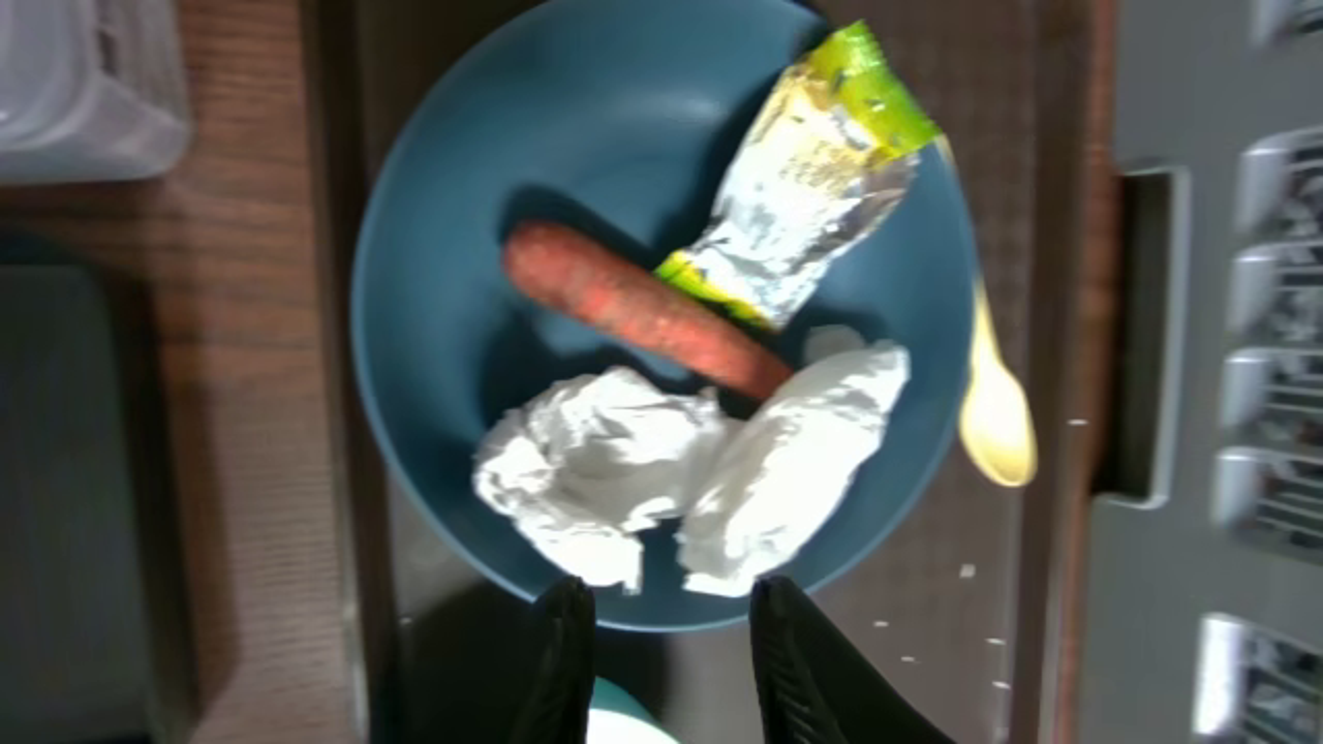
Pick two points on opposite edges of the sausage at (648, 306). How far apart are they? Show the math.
Physical size ~ 2.2 cm
Edge pixels: (632, 341), (661, 282)
Apparent size = sqrt((661 - 632)**2 + (341 - 282)**2) = 66 px
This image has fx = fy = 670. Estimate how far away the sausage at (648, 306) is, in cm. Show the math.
Depth = focal length * physical size / apparent size = 670 * 2.2 / 66 = 22.3 cm
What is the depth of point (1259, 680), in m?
0.270
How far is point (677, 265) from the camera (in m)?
0.228
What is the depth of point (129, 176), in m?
0.199
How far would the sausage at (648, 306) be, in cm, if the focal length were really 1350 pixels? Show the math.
Depth = focal length * physical size / apparent size = 1350 * 2.2 / 66 = 45.0 cm
